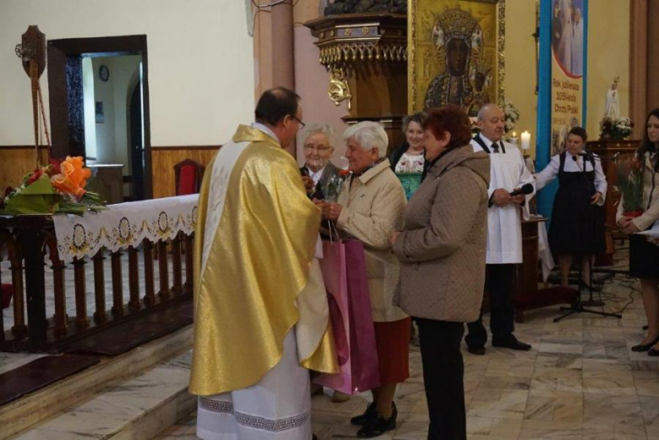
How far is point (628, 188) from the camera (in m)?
4.883
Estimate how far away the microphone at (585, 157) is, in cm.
708.2
